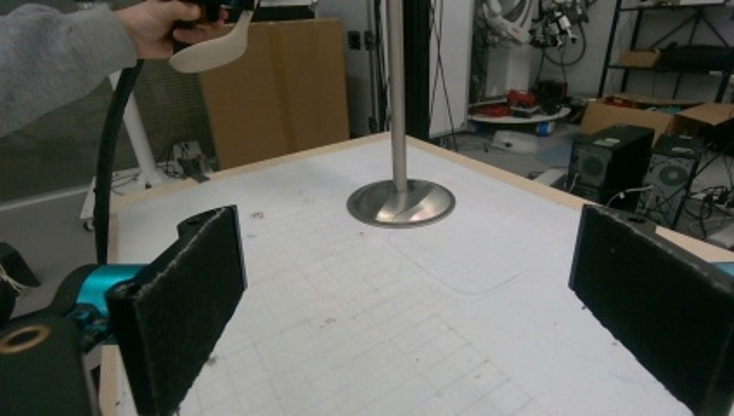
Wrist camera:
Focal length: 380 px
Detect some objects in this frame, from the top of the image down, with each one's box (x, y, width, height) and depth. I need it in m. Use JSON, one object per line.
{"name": "metal pole stand", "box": [346, 0, 109, 229], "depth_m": 0.498}
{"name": "large cardboard box", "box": [199, 19, 151, 149], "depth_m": 2.052}
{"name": "open cardboard box", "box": [580, 95, 154, 49], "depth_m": 2.001}
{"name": "large cardboard box", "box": [580, 101, 93, 39], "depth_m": 2.529}
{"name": "black computer tower", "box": [566, 125, 88, 85], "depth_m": 1.515}
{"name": "black computer tower", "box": [635, 135, 68, 94], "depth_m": 1.433}

